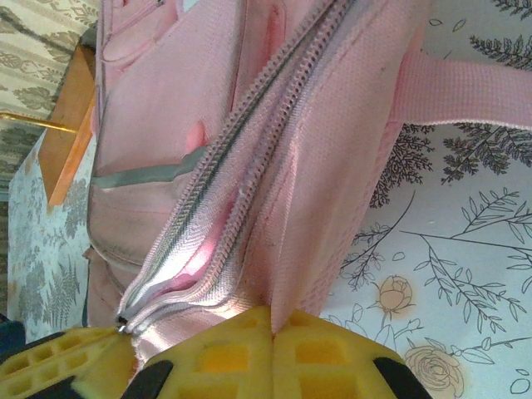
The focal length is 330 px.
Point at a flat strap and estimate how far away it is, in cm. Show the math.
Position in the image: (474, 87)
Endpoints: (460, 121), (465, 61)
Span in the image = sqrt((465 - 460)^2 + (121 - 61)^2) = 60 px
Physical span: about 2.7 cm
Depth = focal length * physical span / span in the image = 330 * 2.7 / 60 = 14.9 cm
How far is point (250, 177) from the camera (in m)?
0.096
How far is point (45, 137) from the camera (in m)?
0.527
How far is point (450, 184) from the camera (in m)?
0.158
